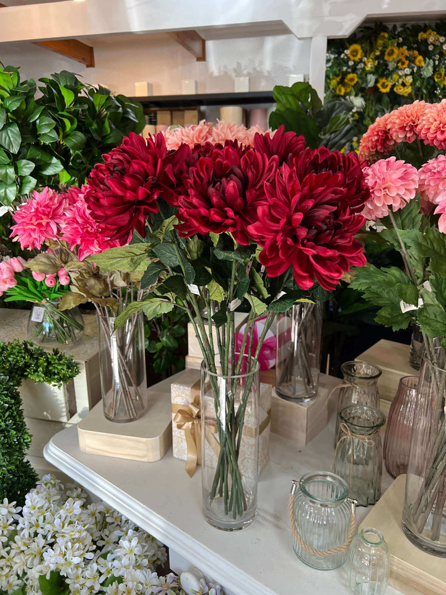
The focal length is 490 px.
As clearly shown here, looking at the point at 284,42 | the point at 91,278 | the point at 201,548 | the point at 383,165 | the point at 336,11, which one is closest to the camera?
the point at 383,165

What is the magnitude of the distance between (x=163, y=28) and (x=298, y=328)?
1793mm

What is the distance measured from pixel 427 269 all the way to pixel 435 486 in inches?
11.0

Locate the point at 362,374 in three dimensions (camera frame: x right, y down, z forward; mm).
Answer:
(250, 137, 872)

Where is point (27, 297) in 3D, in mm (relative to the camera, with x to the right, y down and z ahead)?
(-444, 1, 1103)

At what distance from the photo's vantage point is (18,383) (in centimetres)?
104

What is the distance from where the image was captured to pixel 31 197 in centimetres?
98

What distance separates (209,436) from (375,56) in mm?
2512

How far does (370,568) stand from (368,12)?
1944mm

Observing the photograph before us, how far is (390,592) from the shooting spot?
2.03 feet

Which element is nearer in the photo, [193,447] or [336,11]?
[193,447]

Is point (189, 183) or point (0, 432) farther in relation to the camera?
point (0, 432)

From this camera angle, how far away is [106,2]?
2.17 metres

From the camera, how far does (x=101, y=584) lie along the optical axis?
2.91ft

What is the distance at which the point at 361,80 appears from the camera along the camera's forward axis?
8.52 feet

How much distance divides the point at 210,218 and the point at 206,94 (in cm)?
259

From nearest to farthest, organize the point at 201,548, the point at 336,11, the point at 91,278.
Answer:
the point at 201,548 < the point at 91,278 < the point at 336,11

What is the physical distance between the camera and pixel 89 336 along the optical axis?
123 cm

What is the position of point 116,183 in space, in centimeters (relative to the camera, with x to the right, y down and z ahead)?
(-10, -11, 46)

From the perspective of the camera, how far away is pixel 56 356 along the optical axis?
1.04 m

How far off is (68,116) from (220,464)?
2.26ft

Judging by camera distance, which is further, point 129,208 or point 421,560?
point 421,560

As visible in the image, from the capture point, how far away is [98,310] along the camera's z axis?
0.88m
